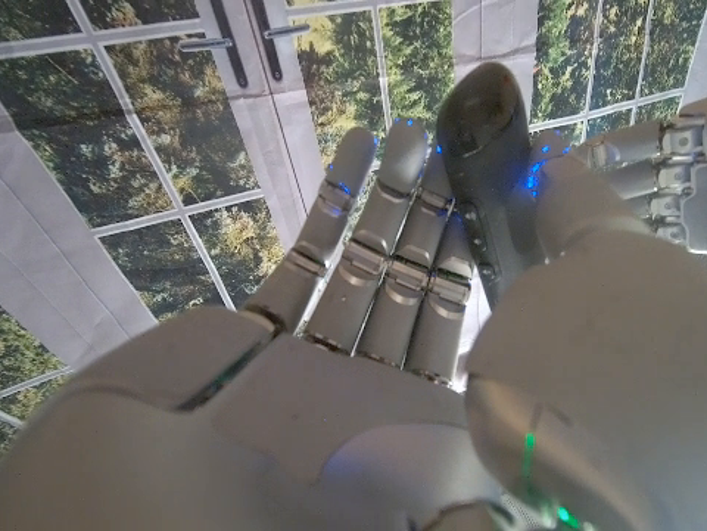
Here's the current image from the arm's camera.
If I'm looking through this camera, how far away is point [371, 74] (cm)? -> 48.6 cm
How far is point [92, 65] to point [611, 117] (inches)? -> 32.2 in
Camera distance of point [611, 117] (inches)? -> 23.2 in
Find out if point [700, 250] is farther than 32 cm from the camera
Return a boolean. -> false
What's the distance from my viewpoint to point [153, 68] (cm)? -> 44.4 cm
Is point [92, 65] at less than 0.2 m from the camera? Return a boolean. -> false
